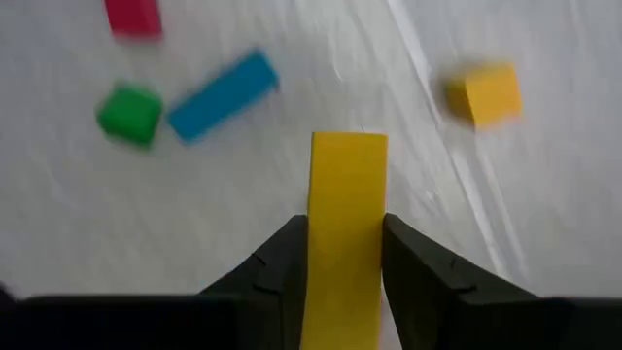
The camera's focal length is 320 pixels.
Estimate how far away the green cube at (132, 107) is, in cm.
20.8
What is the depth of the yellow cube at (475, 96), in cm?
18.5
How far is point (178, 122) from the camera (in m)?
0.200
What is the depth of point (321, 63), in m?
0.204
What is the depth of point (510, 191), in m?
0.235
